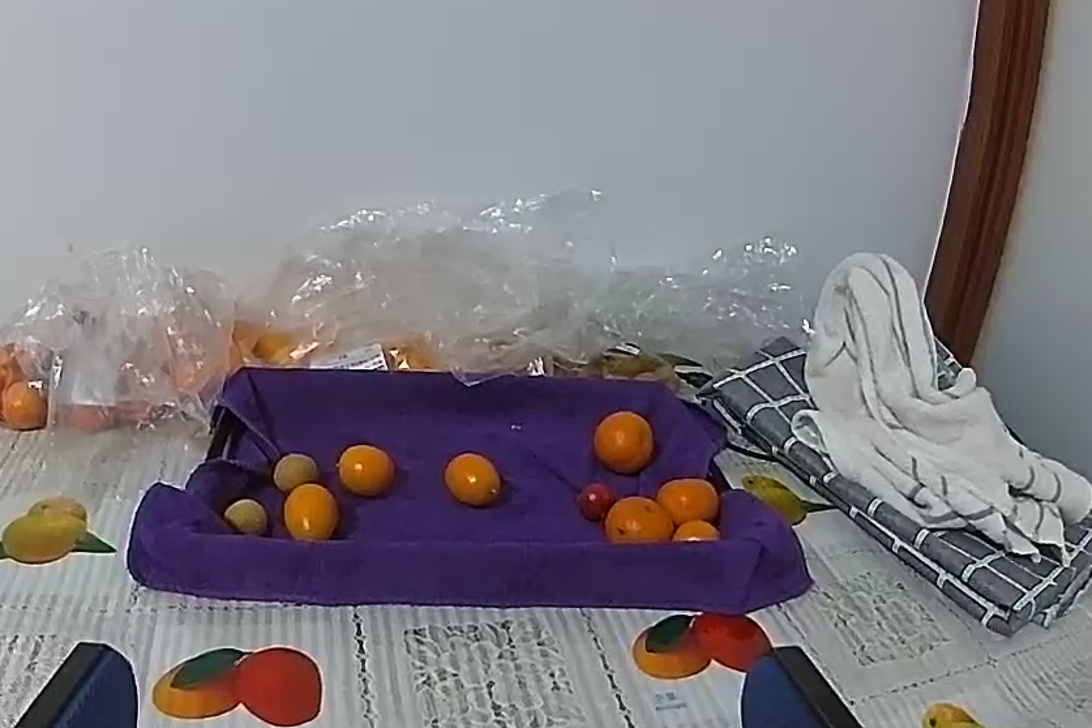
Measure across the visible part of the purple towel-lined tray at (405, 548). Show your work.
Actual size ~ 34.2 cm
Edges: (188, 483), (751, 496)
Size in the image = sqrt((751 - 188)**2 + (496 - 483)**2) = 563 px
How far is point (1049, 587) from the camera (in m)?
0.41
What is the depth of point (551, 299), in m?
0.63
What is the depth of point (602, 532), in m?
0.49
